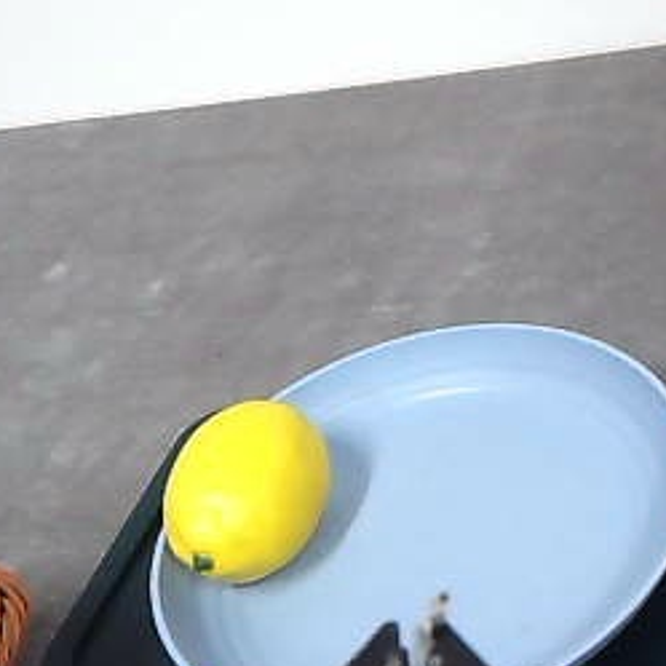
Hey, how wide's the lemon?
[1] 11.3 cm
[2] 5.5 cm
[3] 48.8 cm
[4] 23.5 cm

[2] 5.5 cm

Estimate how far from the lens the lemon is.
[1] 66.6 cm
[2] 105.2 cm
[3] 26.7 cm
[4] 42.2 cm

[4] 42.2 cm

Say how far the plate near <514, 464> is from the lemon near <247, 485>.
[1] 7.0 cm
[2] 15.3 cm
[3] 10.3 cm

[3] 10.3 cm

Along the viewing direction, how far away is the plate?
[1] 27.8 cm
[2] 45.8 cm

[2] 45.8 cm

